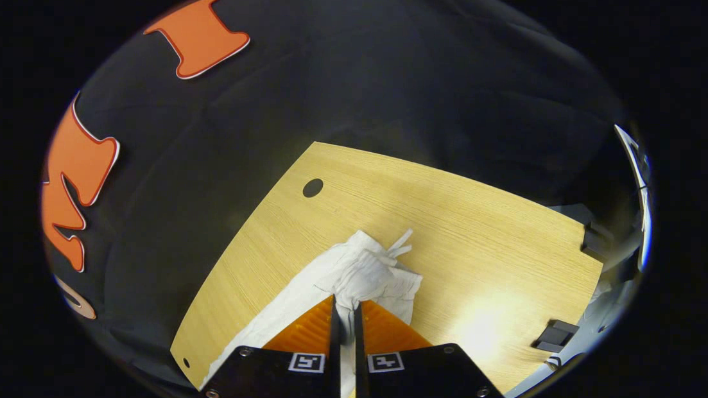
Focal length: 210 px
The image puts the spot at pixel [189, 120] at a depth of 26 centimeters.
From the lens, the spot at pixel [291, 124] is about 48 centimeters away.
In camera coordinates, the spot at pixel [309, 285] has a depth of 30 centimeters.
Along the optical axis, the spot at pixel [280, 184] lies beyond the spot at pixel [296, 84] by 11 centimeters.
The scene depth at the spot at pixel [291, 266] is 36 centimeters.
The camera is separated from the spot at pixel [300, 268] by 35 centimeters.
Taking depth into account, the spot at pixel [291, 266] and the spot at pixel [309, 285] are 8 centimeters apart.
